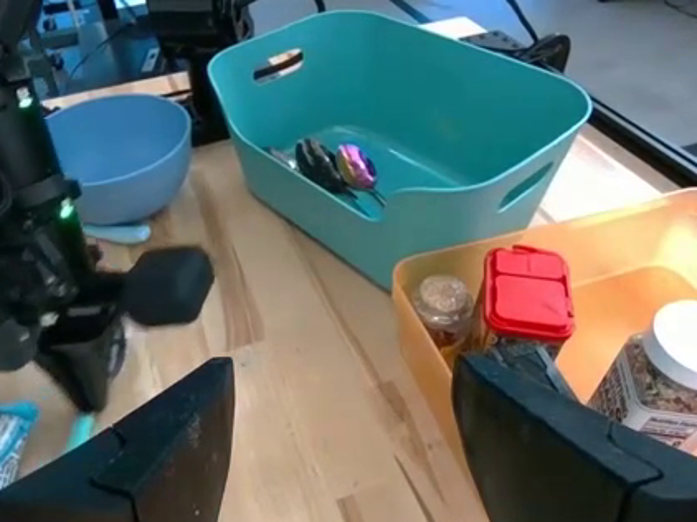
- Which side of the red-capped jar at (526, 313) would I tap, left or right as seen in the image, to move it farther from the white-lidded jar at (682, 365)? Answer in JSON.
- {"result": "right"}
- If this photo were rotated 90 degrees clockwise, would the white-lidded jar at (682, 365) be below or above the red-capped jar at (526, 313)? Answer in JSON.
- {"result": "below"}
